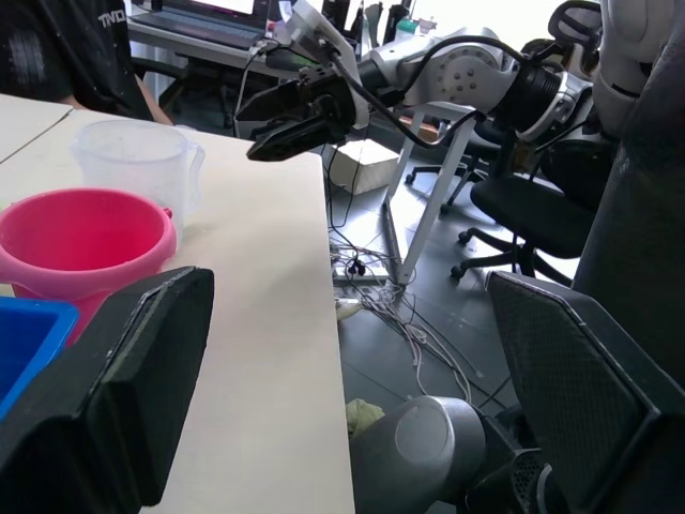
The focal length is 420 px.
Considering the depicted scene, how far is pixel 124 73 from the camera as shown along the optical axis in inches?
38.51

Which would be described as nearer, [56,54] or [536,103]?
[536,103]

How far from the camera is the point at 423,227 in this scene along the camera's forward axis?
137.5 centimetres

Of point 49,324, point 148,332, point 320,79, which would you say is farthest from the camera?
point 320,79

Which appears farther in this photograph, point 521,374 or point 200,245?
point 200,245

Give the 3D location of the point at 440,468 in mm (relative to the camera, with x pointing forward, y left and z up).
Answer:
(376, -91, -189)

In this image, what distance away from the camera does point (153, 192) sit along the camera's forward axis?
374 mm

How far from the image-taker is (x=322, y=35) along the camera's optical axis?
0.360 metres

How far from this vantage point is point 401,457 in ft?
1.300

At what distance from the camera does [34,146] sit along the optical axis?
54.4 centimetres

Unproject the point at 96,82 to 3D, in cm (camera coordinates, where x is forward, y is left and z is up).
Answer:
(94.6, 55.0, 39.9)

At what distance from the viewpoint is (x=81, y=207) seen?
31.5cm

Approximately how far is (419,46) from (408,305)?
3.668 ft

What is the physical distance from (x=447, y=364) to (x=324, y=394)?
39.46 inches

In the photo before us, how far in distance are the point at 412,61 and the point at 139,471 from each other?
39.7 centimetres

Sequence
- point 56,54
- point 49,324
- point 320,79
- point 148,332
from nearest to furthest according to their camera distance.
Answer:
1. point 148,332
2. point 49,324
3. point 320,79
4. point 56,54

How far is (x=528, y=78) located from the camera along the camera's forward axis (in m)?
0.385

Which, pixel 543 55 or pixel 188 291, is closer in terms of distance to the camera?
pixel 188 291

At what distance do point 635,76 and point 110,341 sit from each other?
39.9 centimetres

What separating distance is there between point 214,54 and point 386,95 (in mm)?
850

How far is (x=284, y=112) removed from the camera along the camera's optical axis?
15.62 inches

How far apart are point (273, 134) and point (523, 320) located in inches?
13.52

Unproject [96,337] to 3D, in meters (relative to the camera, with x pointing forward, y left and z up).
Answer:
(0.064, 0.037, -0.012)
